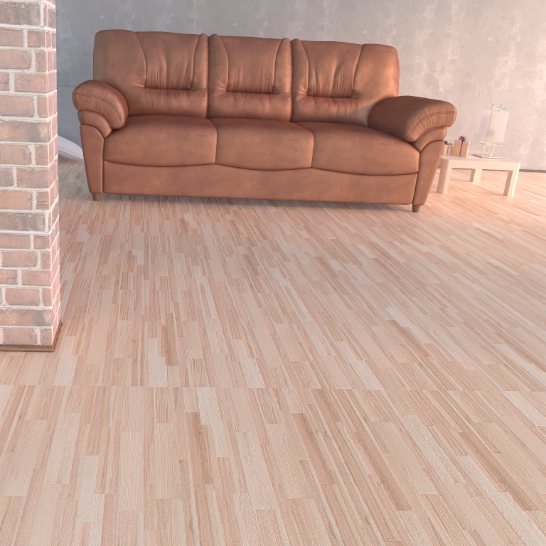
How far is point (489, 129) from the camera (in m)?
4.444
